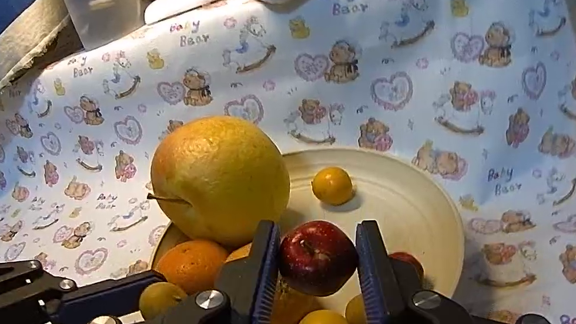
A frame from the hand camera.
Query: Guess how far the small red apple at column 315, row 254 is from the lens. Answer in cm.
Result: 11.1 centimetres
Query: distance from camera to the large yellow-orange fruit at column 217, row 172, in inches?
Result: 7.5 inches
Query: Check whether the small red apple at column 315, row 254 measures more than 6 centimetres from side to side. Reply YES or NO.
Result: NO
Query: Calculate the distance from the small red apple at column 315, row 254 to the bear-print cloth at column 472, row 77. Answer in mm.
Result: 226 millimetres
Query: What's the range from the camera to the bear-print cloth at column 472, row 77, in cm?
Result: 27.6 centimetres
